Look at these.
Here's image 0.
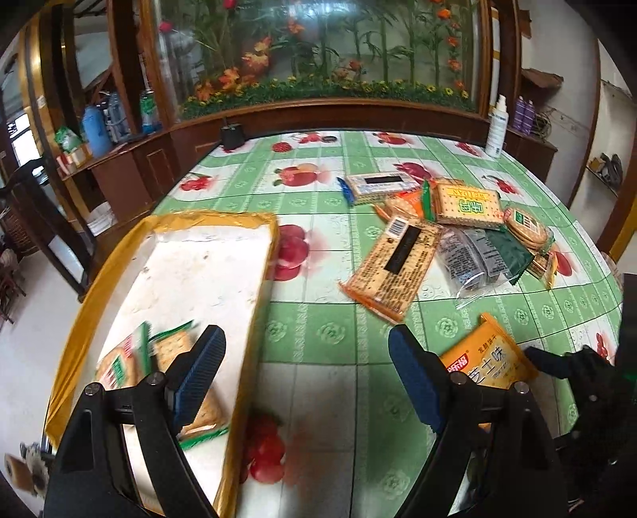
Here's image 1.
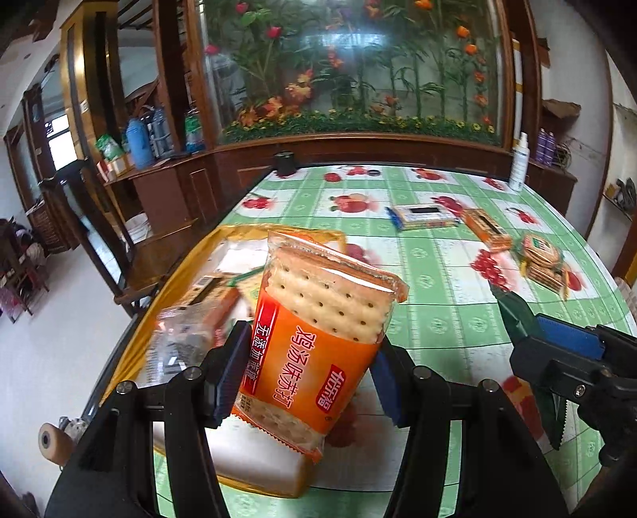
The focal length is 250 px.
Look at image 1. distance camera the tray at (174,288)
9.9 inches
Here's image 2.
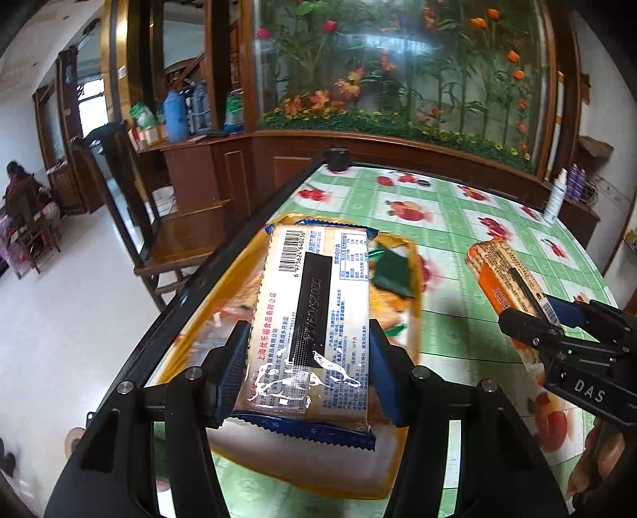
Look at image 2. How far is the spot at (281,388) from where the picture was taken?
3.6 inches
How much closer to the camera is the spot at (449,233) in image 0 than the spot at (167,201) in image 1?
44.1 inches
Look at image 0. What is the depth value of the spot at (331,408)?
6.0 inches
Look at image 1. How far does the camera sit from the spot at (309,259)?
3.9 inches
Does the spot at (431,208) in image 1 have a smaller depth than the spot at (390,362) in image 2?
no
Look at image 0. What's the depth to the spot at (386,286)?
7.7 inches
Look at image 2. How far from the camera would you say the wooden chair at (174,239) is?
34.2 inches
